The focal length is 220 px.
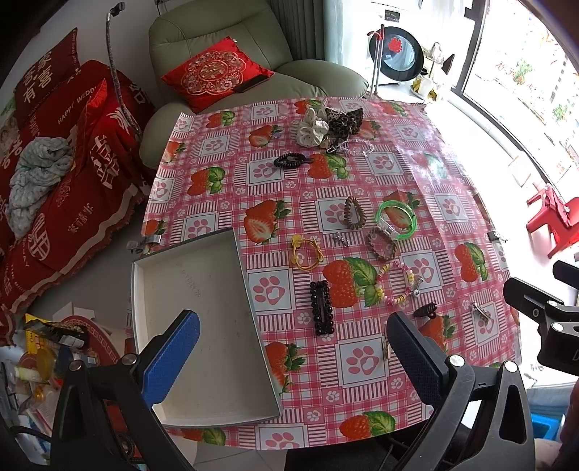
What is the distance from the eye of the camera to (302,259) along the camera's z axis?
13.95 inches

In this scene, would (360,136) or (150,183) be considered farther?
(150,183)

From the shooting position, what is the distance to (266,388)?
0.890 ft

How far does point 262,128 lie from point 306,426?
623 millimetres

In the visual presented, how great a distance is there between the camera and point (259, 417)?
0.237m

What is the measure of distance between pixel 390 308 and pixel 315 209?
210 millimetres

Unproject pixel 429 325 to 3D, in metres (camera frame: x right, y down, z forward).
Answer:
(0.219, 0.123, 0.291)

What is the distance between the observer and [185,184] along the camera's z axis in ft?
1.460

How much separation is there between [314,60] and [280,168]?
2.964 feet

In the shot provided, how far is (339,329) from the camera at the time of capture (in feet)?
1.003

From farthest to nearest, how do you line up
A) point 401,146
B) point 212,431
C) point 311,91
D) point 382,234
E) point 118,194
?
point 118,194, point 311,91, point 401,146, point 382,234, point 212,431

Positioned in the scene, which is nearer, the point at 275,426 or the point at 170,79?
the point at 275,426

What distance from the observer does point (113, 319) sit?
846 mm

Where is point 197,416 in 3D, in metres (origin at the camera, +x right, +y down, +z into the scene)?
(-0.147, 0.262, 0.250)

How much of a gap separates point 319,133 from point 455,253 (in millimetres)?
374

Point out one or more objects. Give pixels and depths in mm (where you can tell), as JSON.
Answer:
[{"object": "red-covered sofa", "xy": [51, 208]}, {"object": "yellow hair tie", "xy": [306, 252]}, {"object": "pastel bead bracelet", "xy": [398, 282]}, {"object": "green armchair", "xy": [256, 35]}, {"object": "empty white tray", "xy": [218, 326], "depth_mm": 313}, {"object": "green bangle", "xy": [397, 219]}]

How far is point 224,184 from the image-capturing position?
17.01 inches

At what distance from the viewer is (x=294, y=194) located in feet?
1.341
